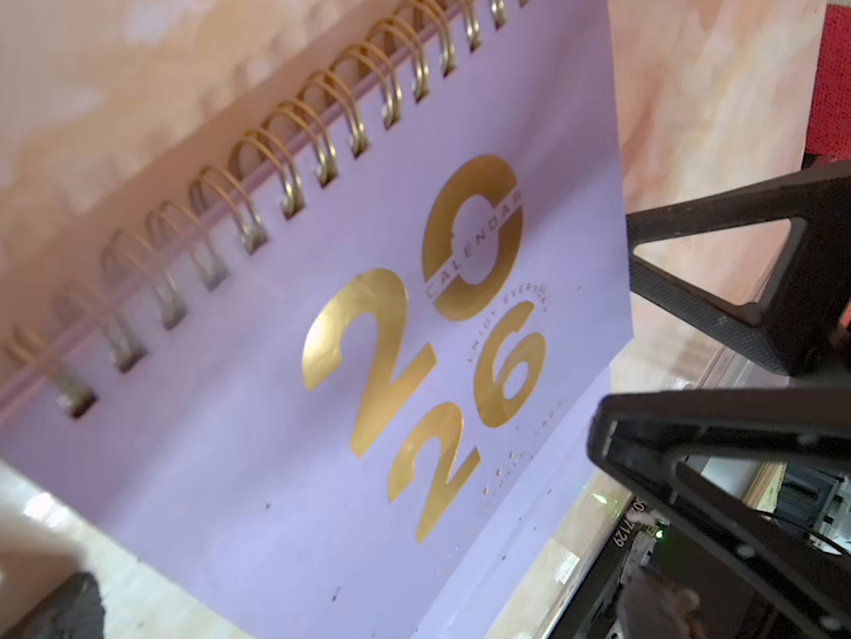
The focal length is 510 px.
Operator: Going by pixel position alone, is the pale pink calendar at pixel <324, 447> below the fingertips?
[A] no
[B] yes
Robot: A
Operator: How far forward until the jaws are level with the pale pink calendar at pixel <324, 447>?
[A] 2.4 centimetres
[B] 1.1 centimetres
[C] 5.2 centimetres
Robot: A
